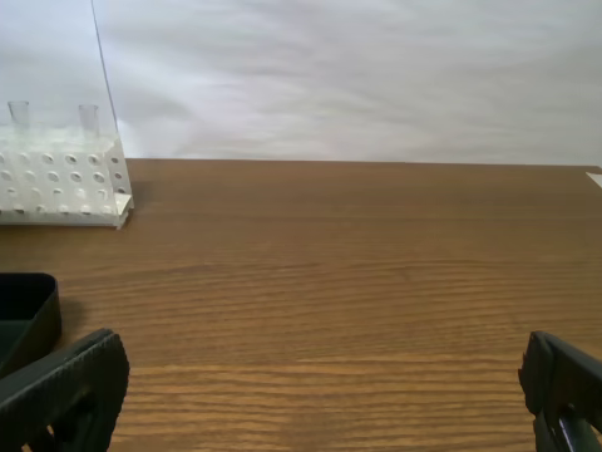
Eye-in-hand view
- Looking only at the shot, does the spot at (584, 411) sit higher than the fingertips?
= no
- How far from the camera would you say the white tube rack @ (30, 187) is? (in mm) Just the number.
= 419
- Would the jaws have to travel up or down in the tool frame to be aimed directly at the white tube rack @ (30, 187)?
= down
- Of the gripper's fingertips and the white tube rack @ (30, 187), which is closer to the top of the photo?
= the white tube rack @ (30, 187)
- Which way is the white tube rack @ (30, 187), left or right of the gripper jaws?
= left
